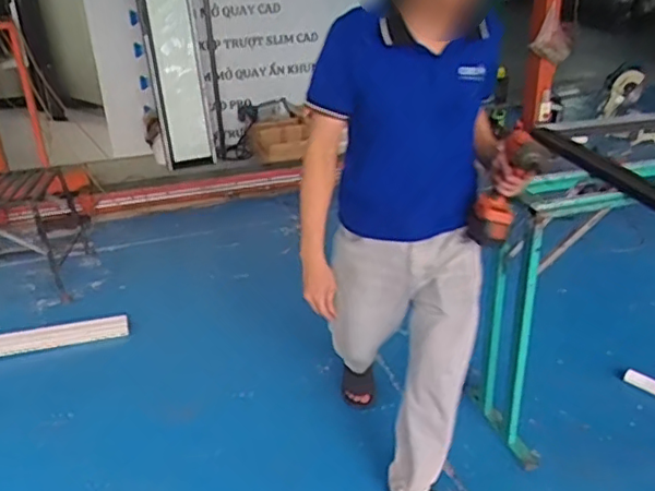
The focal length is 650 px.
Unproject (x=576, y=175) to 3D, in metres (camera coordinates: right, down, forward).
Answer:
(0.784, -0.221, 2.048)

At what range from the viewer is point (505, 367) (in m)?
2.304

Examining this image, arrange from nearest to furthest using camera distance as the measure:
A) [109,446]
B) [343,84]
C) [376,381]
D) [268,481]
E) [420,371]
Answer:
1. [343,84]
2. [420,371]
3. [268,481]
4. [109,446]
5. [376,381]

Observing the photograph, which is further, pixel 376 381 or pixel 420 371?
pixel 376 381

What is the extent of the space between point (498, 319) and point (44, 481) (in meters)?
1.598

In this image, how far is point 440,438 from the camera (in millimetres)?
1851

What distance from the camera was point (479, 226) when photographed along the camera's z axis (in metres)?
1.589

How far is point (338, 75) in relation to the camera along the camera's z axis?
1.491 meters

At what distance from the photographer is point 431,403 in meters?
1.814

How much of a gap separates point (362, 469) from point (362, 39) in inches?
52.60

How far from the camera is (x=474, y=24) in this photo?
1.485m

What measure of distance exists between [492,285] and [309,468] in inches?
32.13

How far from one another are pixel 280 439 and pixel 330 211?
0.907 m

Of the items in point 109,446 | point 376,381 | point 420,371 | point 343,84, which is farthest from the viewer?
point 376,381

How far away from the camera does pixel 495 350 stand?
7.345 ft

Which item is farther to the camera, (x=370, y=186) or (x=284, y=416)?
(x=284, y=416)

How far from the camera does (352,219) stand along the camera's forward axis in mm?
1638

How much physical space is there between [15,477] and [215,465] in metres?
0.737

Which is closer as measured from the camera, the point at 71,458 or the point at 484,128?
the point at 484,128

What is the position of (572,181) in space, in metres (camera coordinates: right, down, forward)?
(0.754, -0.196, 2.006)

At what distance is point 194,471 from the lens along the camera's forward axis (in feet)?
6.783

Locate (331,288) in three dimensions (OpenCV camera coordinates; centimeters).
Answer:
(0.9, 10.2, 154.2)

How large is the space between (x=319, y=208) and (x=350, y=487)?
954 mm
